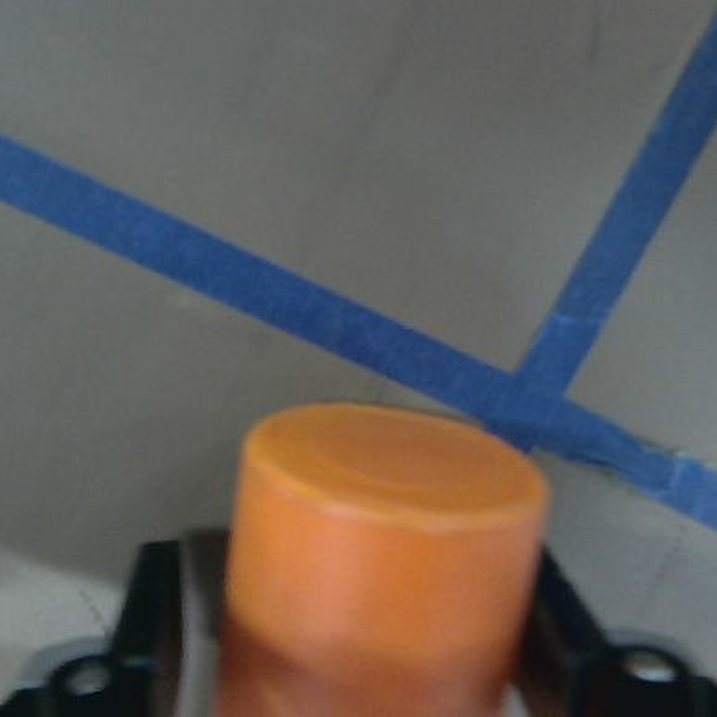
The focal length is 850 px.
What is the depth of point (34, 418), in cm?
15.0
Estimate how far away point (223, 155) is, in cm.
14.3
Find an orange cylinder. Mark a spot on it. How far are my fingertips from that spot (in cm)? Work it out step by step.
Where the fingertips would meet: pixel (337, 584), depth ≈ 16.0 cm
Orange cylinder: pixel (390, 524), depth ≈ 11.4 cm
Ahead = object depth - fingertip depth = 11.4 - 16.0 = -4.6 cm
Right of the fingertips ≈ 0.3 cm
Down from the fingertips ≈ -2.5 cm
Distance = √(ahead² + right² + down²) = √((-4.6)² + 0.3² + (-2.5)²) = 5.2 cm
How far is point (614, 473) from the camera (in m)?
0.158
